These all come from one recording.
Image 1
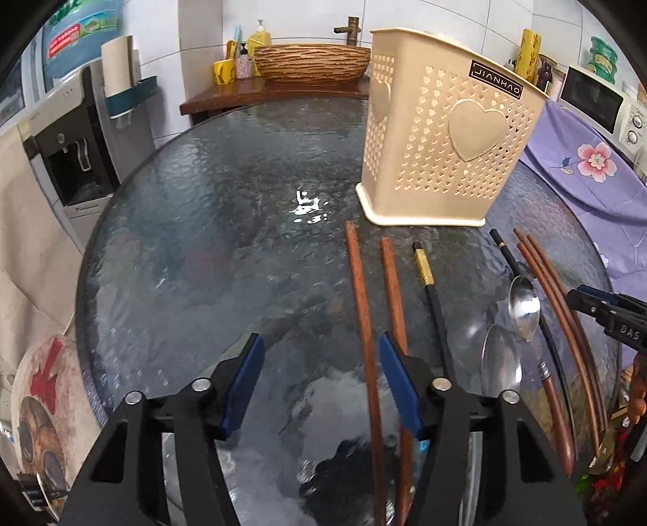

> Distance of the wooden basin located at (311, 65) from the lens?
It's 50.6 cm away.
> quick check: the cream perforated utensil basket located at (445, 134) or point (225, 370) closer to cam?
Pretty sure it's point (225, 370).
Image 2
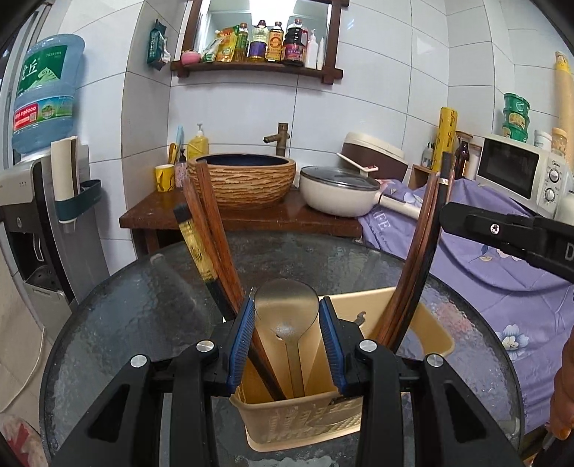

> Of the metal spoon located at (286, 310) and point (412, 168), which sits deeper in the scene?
That would be point (412, 168).
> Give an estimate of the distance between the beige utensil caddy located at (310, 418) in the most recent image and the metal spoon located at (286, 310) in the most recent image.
approx 6.9 cm
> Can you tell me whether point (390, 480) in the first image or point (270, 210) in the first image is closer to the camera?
point (390, 480) in the first image
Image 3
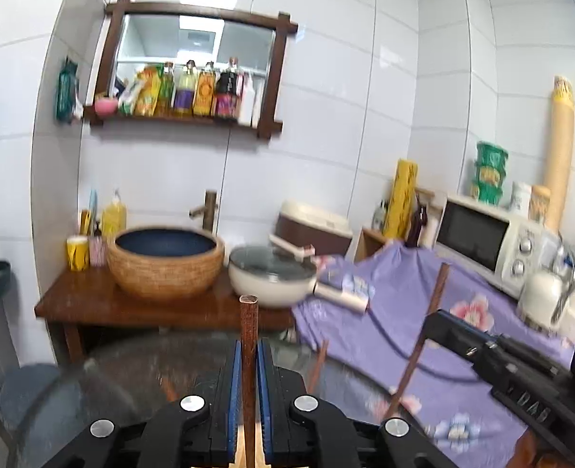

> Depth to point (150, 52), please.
Maybe 90.2 cm.
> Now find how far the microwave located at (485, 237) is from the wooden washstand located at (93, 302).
Roughly 128.5 cm.
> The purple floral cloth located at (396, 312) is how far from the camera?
Somewhere near 91.8 cm.
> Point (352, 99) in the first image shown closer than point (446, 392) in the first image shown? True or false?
False
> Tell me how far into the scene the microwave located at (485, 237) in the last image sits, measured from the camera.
87.0 cm.
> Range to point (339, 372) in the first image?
That's 13.0 cm.
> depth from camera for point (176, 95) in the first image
That's 53.5 cm.
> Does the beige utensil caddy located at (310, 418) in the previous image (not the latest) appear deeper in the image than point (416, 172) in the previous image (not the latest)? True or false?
False
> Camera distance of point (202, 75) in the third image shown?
Estimated at 92.4 cm.
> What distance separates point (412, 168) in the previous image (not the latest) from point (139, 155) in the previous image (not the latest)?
My estimate is 131.4 cm.
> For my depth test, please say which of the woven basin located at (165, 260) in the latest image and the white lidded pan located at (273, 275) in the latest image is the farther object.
The white lidded pan is further.
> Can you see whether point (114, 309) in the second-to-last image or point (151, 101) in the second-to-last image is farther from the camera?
Point (151, 101) in the second-to-last image is more distant.
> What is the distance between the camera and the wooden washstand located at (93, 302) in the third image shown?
The camera is 69.0 cm from the wooden washstand located at (93, 302) in the third image shown.
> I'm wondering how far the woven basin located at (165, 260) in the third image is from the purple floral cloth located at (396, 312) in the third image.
Straight line: 74.5 cm.
